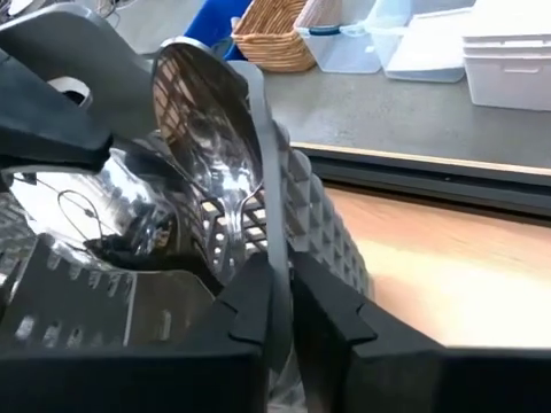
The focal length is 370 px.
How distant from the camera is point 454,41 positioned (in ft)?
4.088

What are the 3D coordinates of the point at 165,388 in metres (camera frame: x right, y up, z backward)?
(-0.010, -0.017, -0.034)

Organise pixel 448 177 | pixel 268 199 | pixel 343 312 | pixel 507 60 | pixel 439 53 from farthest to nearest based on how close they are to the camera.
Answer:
pixel 439 53 → pixel 507 60 → pixel 448 177 → pixel 268 199 → pixel 343 312

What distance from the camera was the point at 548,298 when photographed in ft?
0.628

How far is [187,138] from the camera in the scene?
0.145 metres

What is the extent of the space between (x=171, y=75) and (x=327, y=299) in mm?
95

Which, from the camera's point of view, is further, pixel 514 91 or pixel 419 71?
pixel 419 71

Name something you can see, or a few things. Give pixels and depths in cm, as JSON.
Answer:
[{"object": "spoon", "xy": [214, 126], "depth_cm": 13.7}]

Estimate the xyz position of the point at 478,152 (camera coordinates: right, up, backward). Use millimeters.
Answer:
(602, 163, -1158)

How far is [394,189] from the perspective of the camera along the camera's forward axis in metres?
0.250

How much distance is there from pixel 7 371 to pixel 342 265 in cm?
13.0

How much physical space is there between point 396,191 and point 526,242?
0.077m

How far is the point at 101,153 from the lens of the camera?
0.350 feet

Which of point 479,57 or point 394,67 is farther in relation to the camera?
point 394,67

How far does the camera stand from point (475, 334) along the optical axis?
7.70 inches

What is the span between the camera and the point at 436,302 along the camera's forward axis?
0.211 m

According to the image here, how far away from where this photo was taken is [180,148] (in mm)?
149

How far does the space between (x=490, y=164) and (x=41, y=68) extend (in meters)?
0.230
